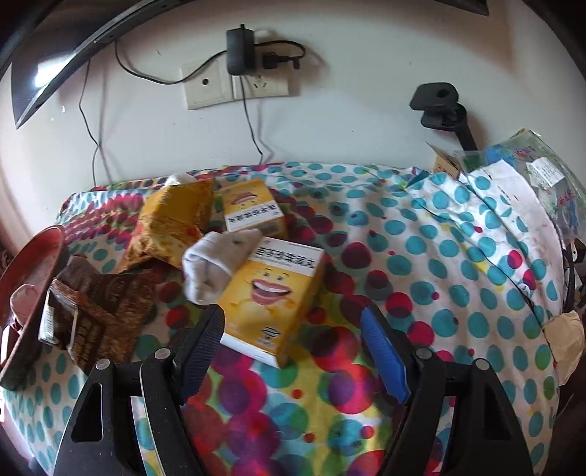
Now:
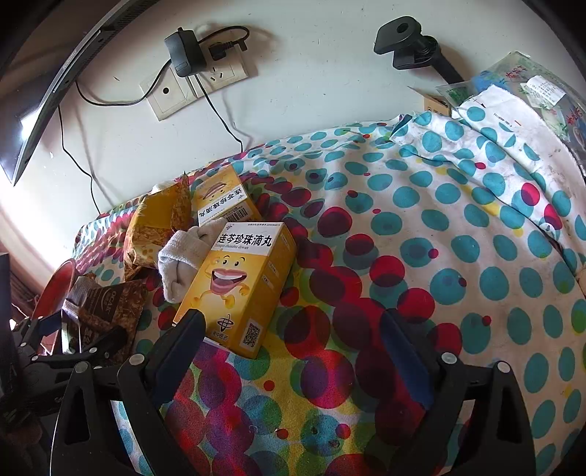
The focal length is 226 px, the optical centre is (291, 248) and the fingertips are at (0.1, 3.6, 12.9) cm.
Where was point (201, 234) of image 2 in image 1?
[235, 241]
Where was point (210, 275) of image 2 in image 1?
[249, 284]
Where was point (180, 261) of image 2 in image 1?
[213, 263]
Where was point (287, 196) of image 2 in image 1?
[311, 221]
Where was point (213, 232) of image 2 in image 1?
[249, 242]
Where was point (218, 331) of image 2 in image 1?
[263, 339]
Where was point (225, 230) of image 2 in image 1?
[262, 243]
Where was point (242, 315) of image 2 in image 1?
[287, 326]
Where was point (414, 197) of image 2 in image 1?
[422, 247]
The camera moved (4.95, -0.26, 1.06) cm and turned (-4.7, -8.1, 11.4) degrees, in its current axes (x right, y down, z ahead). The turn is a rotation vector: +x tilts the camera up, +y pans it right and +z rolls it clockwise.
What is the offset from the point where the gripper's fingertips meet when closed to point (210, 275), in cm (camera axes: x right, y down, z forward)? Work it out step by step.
Match in image 1: (249, 284)
Lens distortion: small
Corrected for the turn = (249, 284) rotated by (4.7, 8.1, -11.4) degrees = (287, 269)
Parallax in x = 287 - 210 = 77 px
Pixels from centre = 287 - 291 = -4 px
Depth = (focal length * move right - pixels from centre * move ahead) / parallax = (226 * 4.95 - (-4) * 1.06) / 77 = (1118.7 - (-4.24)) / 77 = 1122.94 / 77 = 14.6 cm
Right of the camera: about -5.5 cm
Down from the camera: about 1.8 cm
From the fingertips = (right, down, depth) - fingertips = (-5.5, 1.8, 14.6) - (0.1, 3.6, 12.9) = (-5.6, -1.8, 1.7) cm
Between the fingers? no
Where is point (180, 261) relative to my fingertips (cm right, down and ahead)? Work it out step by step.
Match in image 1: (213, 263)
Lens distortion: too large to triangulate
Estimated depth: about 14.9 cm
Right of the camera: about -8.1 cm
Down from the camera: about 0.9 cm
From the fingertips = (right, down, depth) - fingertips = (-8.1, 0.9, 14.9) - (0.1, 3.6, 12.9) = (-8.2, -2.7, 2.0) cm
Between the fingers? no
